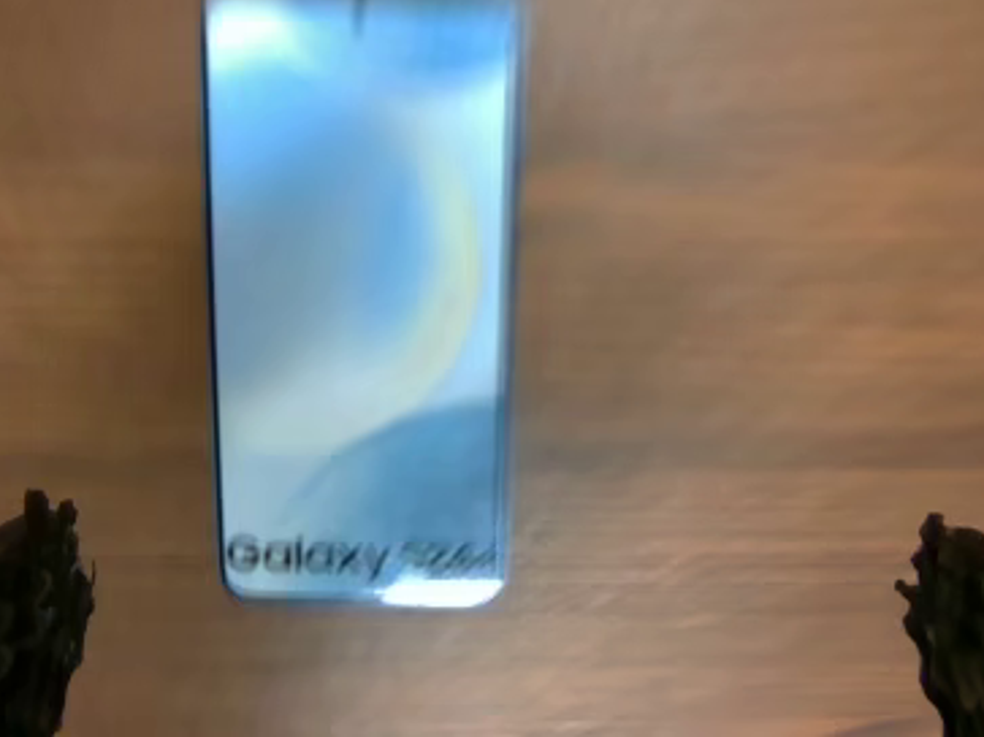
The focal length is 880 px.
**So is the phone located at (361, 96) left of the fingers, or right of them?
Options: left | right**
left

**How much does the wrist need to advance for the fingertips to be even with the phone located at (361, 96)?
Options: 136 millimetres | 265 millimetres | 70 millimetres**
136 millimetres

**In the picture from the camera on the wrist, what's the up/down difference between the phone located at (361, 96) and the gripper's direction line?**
up by 12 millimetres

